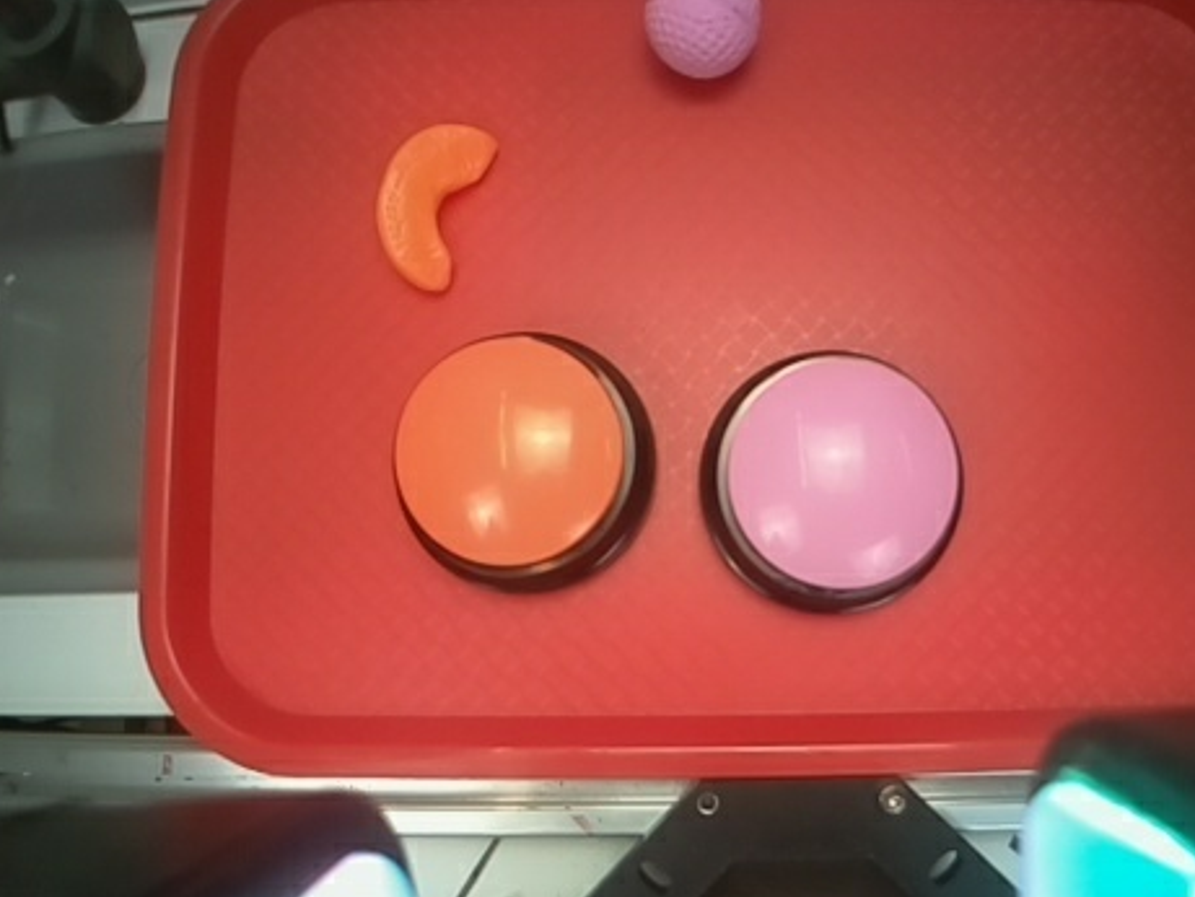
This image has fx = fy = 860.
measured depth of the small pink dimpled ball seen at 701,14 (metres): 0.279
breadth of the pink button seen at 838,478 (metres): 0.086
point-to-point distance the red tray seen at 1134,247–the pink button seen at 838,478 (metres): 0.145
